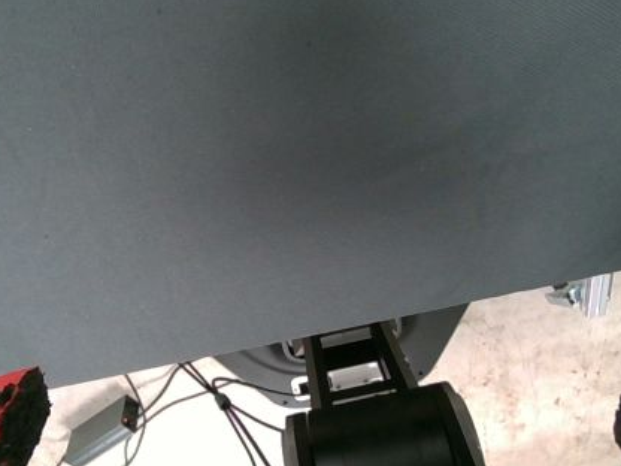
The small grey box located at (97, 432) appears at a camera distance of 1.474 m.
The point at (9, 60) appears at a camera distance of 0.192 m.
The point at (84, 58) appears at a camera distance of 0.196 m.
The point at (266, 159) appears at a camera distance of 0.223 m.
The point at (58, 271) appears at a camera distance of 0.237 m.
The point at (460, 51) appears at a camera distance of 0.213 m.
